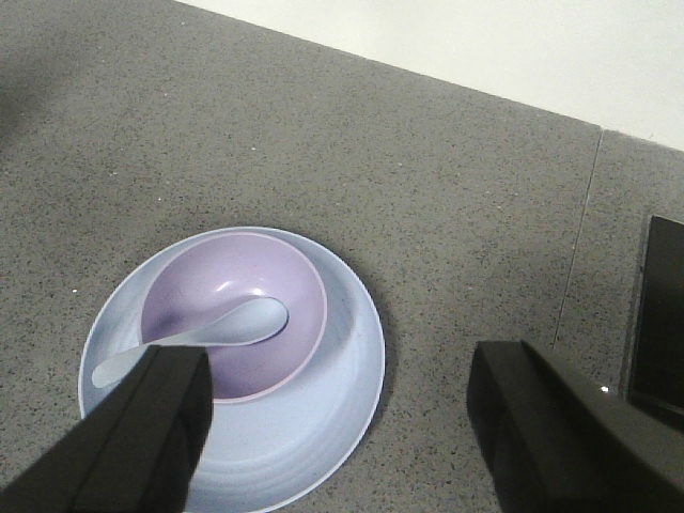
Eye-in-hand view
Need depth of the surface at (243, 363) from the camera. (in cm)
40.1 centimetres

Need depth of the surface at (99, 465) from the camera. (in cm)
7.5 centimetres

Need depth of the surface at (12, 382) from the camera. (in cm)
39.8 centimetres

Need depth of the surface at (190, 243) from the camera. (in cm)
44.0 centimetres

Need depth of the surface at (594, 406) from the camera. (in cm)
8.5 centimetres

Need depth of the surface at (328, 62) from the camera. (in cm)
62.5 centimetres

